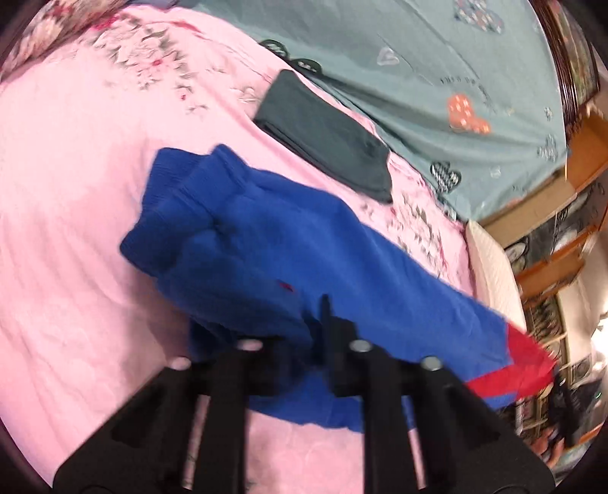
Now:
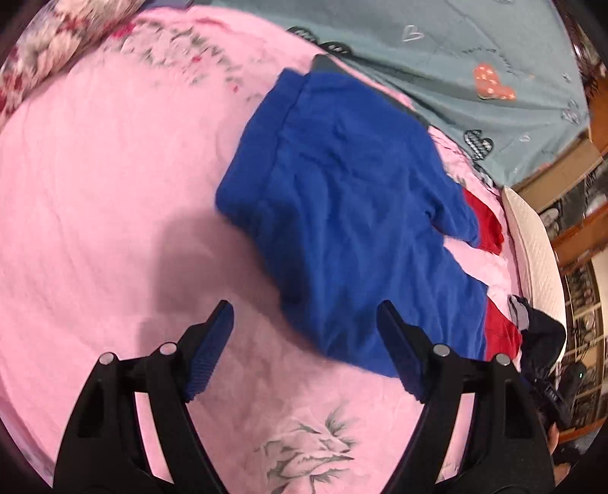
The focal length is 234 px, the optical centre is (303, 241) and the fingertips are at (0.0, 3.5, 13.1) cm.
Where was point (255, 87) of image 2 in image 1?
[203, 98]
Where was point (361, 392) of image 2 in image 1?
[260, 436]
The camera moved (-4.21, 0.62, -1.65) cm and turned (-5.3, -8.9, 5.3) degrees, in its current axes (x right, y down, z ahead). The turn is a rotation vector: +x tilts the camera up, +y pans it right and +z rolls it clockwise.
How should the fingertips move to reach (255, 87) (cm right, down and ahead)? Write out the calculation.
Match in image 1: (203, 98)
Lens distortion: too large to triangulate
Depth ≈ 24.2 cm
Right of the camera ≈ -6.1 cm
Down from the camera ≈ -19.2 cm
Offset = (right, down, depth) - fingertips = (-6.1, -19.2, 24.2) - (0.0, 3.5, 13.1) = (-6.1, -22.7, 11.1) cm
Between the fingers? no
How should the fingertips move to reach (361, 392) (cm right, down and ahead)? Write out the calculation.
Match in image 1: (260, 436)
Lens distortion: too large to triangulate
Depth ≈ 15.1 cm
Right of the camera ≈ 4.5 cm
Down from the camera ≈ 11.8 cm
Offset = (right, down, depth) - fingertips = (4.5, 11.8, 15.1) - (0.0, 3.5, 13.1) = (4.5, 8.3, 2.0) cm
Between the fingers? no
